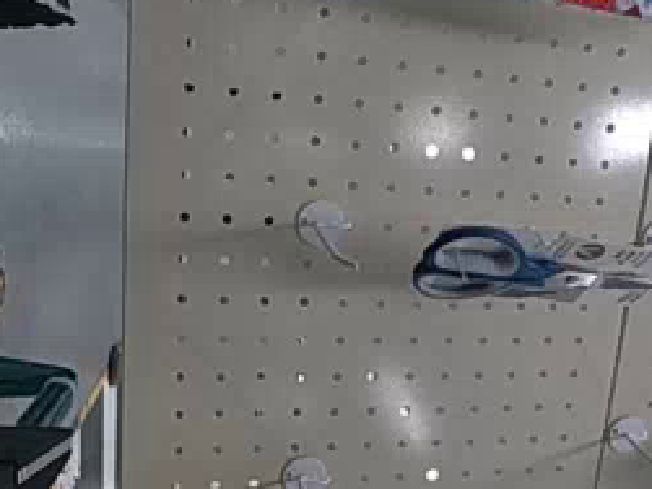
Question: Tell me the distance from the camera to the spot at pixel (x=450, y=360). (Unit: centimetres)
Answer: 44.4 centimetres.

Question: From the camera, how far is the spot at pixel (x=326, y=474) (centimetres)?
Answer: 44.3 centimetres.

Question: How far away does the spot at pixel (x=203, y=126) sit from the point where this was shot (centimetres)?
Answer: 38.2 centimetres.

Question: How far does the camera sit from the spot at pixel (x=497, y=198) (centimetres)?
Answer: 42.5 centimetres.

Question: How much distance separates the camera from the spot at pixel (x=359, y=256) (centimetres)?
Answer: 41.6 centimetres.

